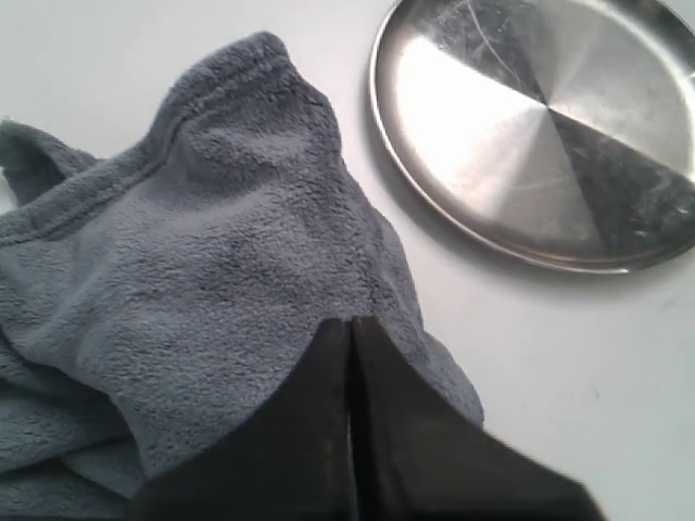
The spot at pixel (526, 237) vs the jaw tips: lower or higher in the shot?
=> higher
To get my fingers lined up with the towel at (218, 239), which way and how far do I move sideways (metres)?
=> left by 0.05 m
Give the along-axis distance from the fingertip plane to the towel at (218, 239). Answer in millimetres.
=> 89 mm
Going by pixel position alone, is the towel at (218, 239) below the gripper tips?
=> no
